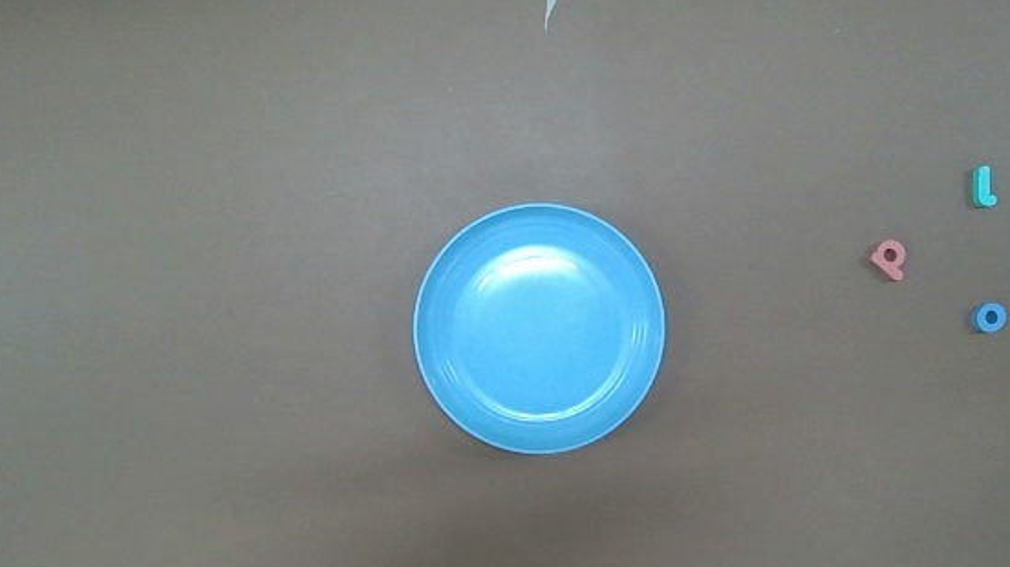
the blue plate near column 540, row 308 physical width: 197 millimetres.
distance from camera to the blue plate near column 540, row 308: 573 millimetres.
